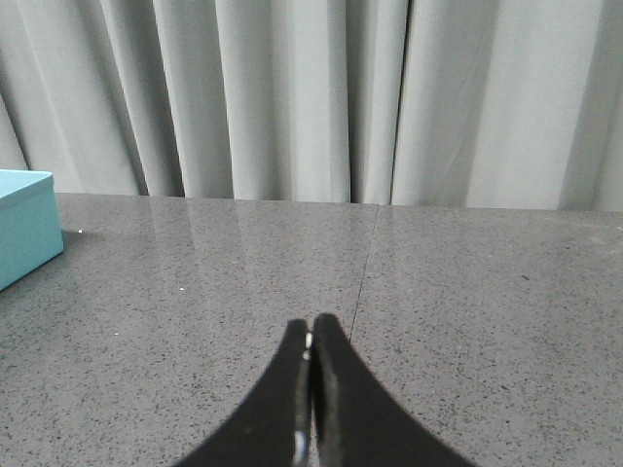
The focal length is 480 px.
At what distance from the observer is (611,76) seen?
0.588 metres

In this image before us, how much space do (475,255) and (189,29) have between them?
0.502 metres

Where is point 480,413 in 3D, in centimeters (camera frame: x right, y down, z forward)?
(12.0, 13.4, 33.8)

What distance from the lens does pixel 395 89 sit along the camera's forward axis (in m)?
0.623

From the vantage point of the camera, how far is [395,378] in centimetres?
37.2

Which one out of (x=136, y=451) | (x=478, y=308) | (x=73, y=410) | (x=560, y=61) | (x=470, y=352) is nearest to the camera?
(x=136, y=451)

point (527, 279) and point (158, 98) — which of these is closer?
point (527, 279)

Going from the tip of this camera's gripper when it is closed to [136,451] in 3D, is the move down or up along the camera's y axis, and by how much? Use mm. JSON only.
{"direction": "down", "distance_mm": 121}

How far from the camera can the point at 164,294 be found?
0.499 meters

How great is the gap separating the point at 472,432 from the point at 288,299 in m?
0.212

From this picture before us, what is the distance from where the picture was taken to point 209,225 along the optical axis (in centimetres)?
65.2

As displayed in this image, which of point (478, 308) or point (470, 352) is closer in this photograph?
point (470, 352)

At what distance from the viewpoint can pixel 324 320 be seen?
4.37 inches

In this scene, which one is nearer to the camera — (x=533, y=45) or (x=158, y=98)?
(x=533, y=45)

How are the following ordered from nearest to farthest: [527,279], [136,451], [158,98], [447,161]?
[136,451] → [527,279] → [447,161] → [158,98]

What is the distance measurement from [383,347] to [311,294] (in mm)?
106

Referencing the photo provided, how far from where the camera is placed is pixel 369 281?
1.648 ft

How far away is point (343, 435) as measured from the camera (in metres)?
0.068

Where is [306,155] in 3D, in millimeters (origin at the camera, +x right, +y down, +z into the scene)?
(-3, -98, 697)

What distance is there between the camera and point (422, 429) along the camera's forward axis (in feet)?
0.226

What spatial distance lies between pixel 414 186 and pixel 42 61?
1.918ft

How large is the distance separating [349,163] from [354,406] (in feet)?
2.091

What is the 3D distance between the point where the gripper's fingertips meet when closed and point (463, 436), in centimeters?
25.3

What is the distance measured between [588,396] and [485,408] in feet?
0.250

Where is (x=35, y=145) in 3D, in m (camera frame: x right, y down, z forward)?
(-0.466, -0.131, 0.826)

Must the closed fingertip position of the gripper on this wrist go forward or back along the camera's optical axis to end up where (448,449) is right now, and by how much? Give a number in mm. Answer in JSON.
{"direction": "back", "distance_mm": 53}

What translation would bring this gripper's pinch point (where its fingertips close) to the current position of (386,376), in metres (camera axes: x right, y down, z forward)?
(0.058, 0.088, 0.259)
